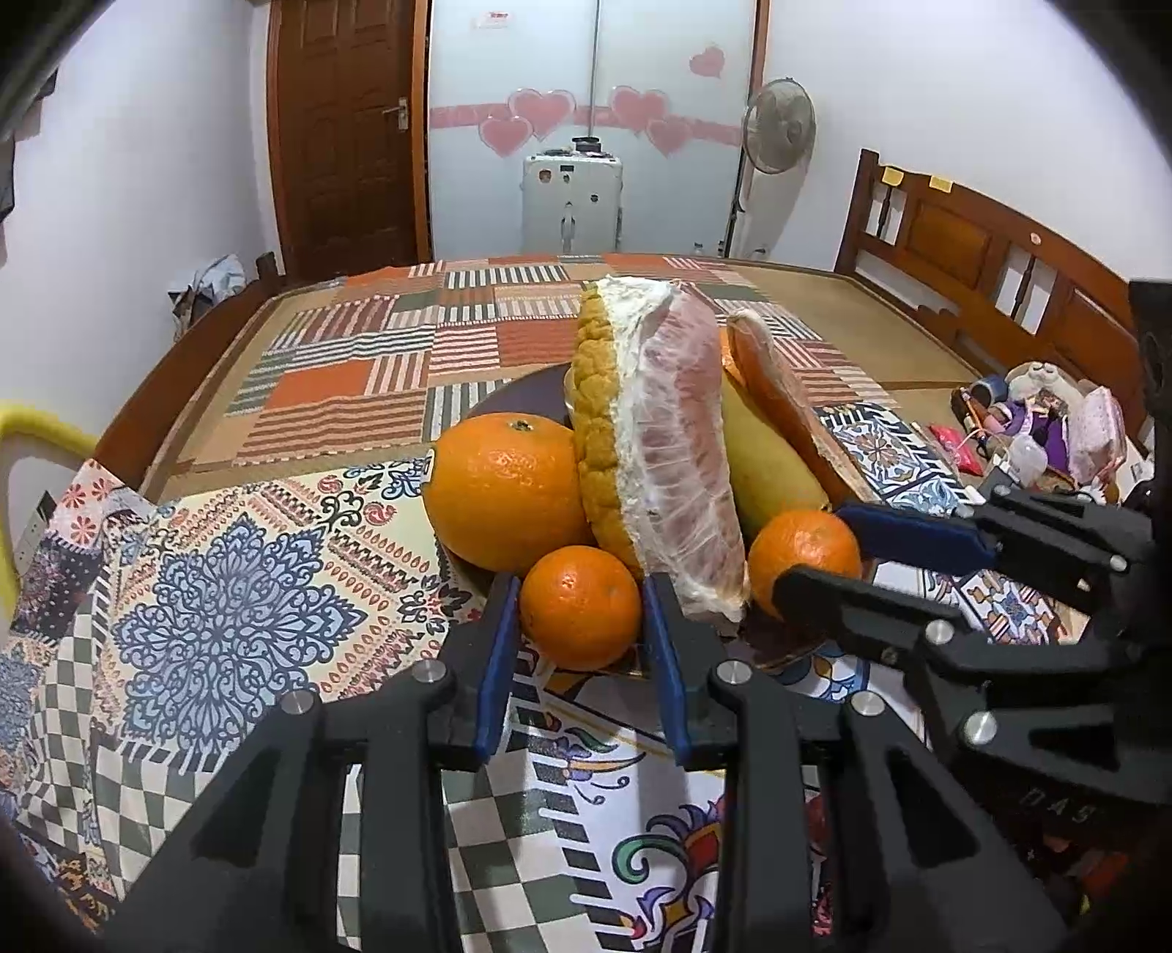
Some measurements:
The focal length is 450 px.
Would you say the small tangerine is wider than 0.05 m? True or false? False.
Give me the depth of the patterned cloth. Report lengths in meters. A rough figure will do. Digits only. 0.15
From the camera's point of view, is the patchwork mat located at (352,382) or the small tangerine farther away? patchwork mat
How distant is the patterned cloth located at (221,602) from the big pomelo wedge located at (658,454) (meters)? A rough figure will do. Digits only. 0.20
